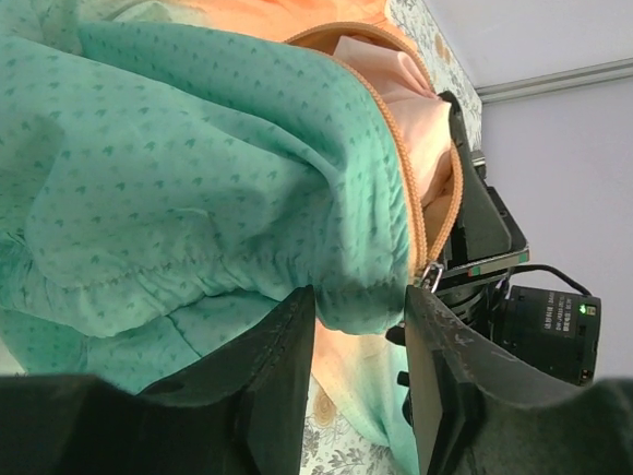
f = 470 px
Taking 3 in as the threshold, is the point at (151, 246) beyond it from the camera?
Yep
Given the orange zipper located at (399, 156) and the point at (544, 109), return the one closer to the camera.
The orange zipper located at (399, 156)
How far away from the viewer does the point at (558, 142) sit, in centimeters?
87.5 cm
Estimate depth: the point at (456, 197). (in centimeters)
16.3 cm
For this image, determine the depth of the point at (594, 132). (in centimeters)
83.9 cm
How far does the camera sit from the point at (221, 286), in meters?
0.152 m
